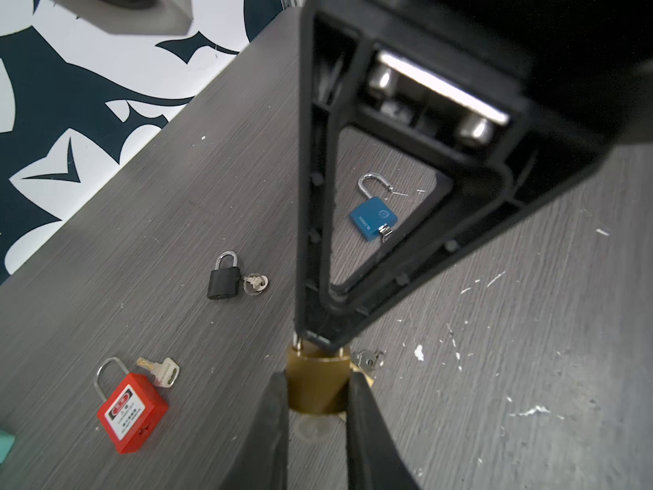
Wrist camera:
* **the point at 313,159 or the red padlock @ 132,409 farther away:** red padlock @ 132,409
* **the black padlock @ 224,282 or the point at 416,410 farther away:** black padlock @ 224,282
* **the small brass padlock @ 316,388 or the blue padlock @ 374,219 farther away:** blue padlock
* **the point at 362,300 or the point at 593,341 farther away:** point at 593,341
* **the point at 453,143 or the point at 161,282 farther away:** point at 161,282
